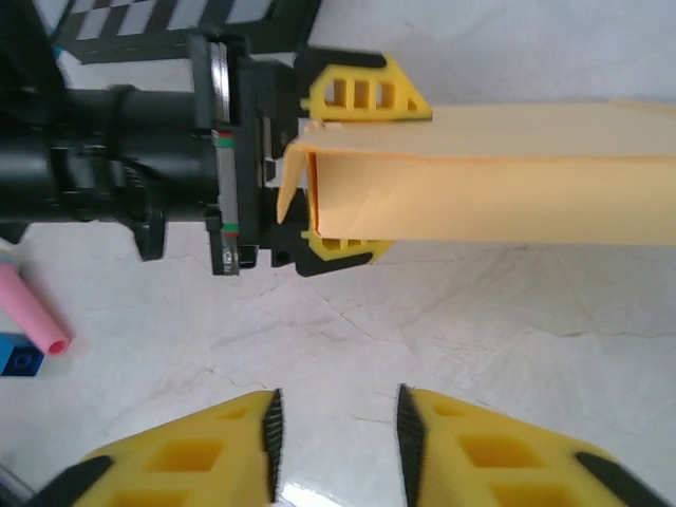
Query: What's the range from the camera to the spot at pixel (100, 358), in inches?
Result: 14.7
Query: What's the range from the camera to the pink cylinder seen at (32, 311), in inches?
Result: 16.0
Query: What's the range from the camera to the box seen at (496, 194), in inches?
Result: 5.3
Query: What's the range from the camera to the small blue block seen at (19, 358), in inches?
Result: 15.5
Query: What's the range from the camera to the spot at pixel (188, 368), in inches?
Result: 12.9
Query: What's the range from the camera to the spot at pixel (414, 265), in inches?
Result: 10.6
